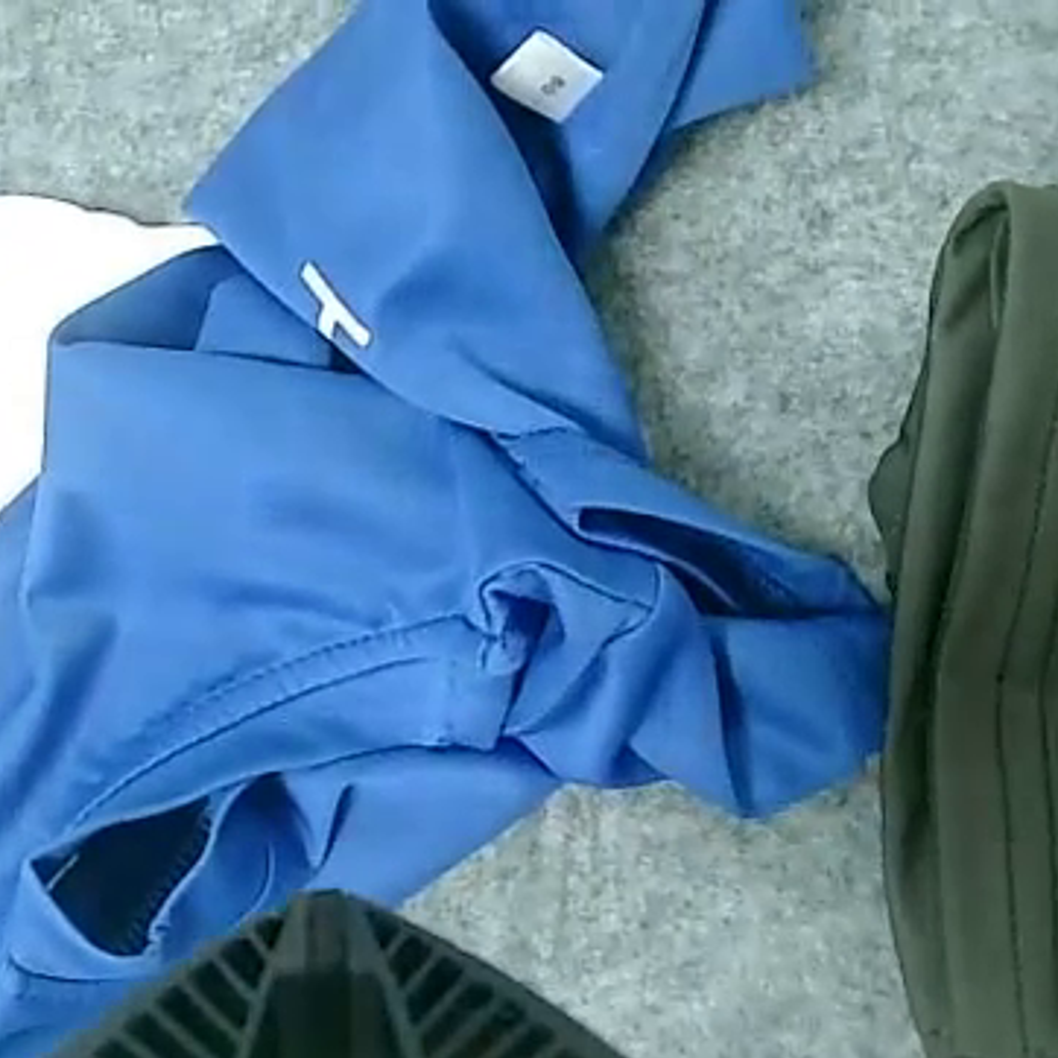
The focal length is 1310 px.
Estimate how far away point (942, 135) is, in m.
0.269
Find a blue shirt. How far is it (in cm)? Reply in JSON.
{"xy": [346, 577], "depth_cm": 25.9}
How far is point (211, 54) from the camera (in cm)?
31.1
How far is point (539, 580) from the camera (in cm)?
21.9
